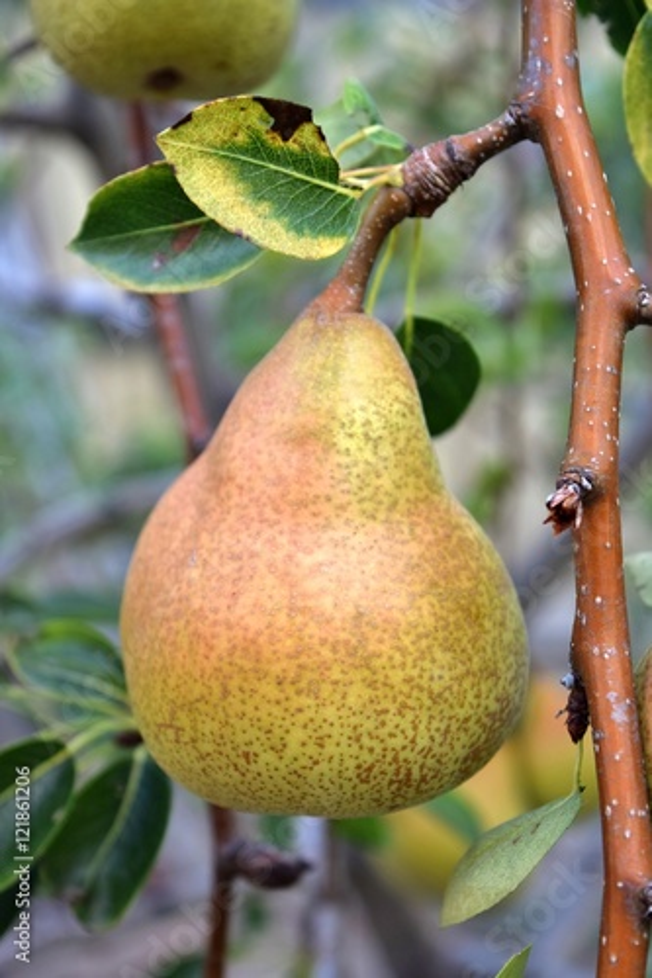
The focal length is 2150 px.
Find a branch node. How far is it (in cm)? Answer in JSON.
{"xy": [261, 865], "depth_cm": 52.8}
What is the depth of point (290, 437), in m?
0.415
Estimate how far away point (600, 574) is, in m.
0.369
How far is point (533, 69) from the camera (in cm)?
40.5
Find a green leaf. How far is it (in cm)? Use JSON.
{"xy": [263, 175], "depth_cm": 40.2}
